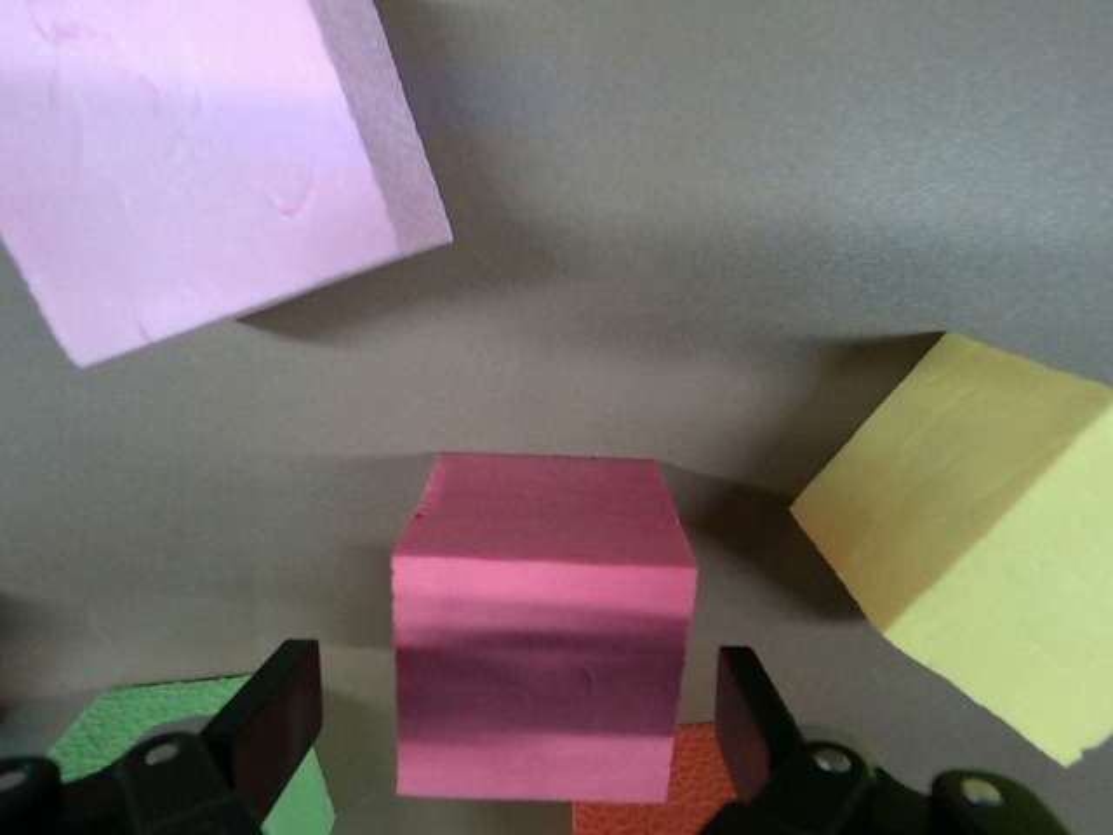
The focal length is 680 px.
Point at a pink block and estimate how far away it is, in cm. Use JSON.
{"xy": [546, 569], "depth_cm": 13.1}
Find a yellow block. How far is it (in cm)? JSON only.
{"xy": [960, 514], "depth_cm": 13.9}
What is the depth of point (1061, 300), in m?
0.175
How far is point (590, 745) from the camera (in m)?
0.143
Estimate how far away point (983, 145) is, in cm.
16.3
